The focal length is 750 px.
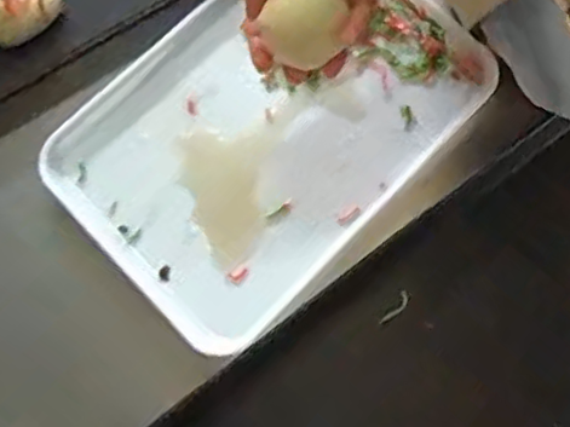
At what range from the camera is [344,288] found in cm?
59.4

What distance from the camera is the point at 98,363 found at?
2.276ft

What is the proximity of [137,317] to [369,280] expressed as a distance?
0.223m

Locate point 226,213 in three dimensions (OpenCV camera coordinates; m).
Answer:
(-0.043, -0.002, 0.623)

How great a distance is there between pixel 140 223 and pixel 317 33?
0.222 metres

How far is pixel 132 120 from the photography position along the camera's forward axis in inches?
26.11

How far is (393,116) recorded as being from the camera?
0.612m

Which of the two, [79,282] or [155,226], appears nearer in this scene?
[155,226]

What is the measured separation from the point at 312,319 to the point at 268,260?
58 millimetres

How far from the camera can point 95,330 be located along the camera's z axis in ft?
2.289

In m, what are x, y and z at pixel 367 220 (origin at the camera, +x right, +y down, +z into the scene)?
(0.065, 0.005, 0.586)

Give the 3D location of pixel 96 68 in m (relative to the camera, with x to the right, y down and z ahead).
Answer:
(-0.164, -0.132, 0.708)

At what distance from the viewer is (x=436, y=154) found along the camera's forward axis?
23.00 inches

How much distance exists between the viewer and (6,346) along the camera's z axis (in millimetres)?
679

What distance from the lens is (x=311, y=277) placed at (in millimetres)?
588

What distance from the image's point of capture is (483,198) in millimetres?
578

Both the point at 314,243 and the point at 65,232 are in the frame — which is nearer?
the point at 314,243

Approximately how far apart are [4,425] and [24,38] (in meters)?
0.311

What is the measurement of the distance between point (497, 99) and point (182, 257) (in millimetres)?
276

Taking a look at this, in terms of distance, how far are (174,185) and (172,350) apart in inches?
6.04
